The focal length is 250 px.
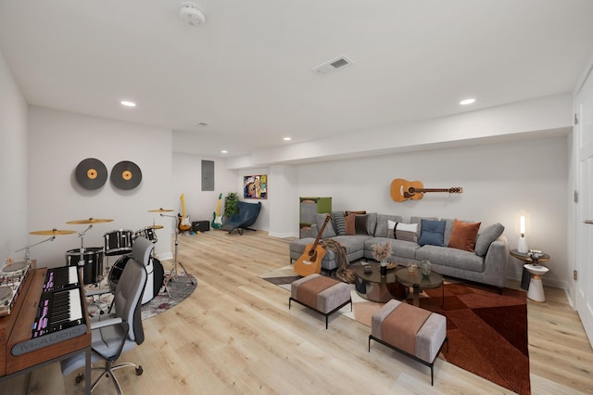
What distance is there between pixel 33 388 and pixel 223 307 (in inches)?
63.9

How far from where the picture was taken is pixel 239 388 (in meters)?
1.85

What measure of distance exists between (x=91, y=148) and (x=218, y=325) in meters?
3.70

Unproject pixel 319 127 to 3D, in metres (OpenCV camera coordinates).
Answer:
(0.44, -1.35, 4.85)

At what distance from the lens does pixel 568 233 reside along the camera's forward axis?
11.6ft

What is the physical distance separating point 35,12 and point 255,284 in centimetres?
353

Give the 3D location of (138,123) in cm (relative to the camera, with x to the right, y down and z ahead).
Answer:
(-290, -135, 462)

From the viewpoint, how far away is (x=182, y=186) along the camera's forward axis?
837 centimetres

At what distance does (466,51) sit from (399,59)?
0.55 m

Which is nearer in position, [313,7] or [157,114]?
[313,7]

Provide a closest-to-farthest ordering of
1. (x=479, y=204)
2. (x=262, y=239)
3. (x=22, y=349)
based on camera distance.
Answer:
1. (x=22, y=349)
2. (x=479, y=204)
3. (x=262, y=239)

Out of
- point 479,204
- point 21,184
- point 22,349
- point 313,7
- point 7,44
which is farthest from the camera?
point 479,204

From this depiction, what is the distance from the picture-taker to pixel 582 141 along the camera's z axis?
267 cm

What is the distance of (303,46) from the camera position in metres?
2.14

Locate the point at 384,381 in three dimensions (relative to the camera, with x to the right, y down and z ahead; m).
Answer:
(0.67, 1.39, 1.90)

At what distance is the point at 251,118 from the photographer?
4254 mm

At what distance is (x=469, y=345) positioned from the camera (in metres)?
2.33

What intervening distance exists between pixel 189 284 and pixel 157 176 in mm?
2299

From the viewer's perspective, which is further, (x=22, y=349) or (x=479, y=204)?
(x=479, y=204)

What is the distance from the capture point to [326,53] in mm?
2242

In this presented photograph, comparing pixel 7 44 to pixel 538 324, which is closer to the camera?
pixel 7 44

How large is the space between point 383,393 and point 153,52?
332cm

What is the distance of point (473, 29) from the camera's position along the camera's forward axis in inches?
74.9
